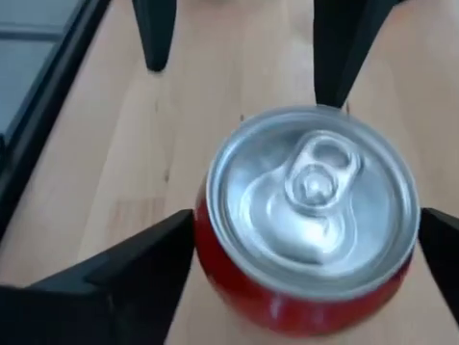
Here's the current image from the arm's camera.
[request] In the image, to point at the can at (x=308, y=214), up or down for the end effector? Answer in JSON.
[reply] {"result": "up"}
